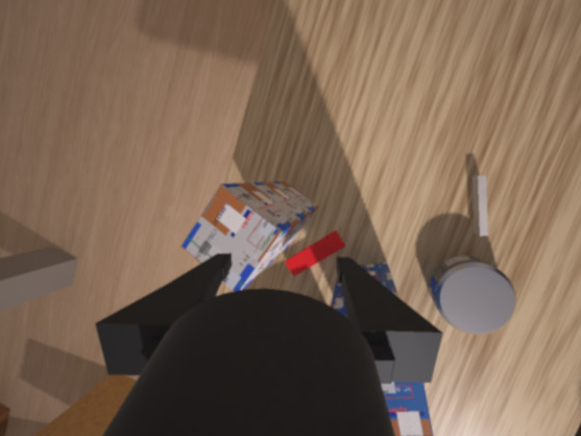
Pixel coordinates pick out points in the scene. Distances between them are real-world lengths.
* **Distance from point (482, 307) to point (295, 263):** 22.7 cm
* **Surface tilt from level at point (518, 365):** 0 deg
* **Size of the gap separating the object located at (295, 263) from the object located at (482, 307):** 11.4 cm
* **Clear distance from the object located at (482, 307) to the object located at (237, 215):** 16.9 cm
